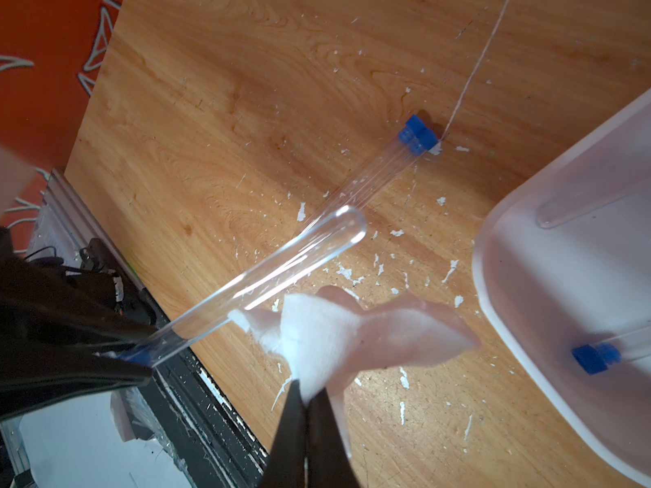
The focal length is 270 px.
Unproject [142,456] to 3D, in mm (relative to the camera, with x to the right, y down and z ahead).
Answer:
(-271, 292, 391)

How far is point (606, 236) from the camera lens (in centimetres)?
20.1

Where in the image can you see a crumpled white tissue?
[319, 330]

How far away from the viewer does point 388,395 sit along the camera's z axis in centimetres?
26.1

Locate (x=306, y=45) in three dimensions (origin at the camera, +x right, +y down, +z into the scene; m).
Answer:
(-0.022, -0.204, 0.297)

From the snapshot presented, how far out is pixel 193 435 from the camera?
13.96 inches

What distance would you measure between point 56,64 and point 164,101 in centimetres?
26.9

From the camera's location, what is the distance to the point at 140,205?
1.334 ft

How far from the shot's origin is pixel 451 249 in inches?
9.52

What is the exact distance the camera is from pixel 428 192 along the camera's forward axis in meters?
0.250

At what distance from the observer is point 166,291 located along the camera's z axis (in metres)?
0.380

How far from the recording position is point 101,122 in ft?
1.485

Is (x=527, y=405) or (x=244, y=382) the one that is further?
(x=244, y=382)

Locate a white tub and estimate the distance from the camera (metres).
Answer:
(518, 261), 0.219 metres

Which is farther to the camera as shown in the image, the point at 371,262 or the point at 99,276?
the point at 99,276

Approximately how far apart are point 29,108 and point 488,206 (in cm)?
73.0

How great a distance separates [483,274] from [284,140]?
234 mm

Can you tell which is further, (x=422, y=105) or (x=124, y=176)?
(x=124, y=176)

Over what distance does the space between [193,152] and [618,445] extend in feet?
1.487
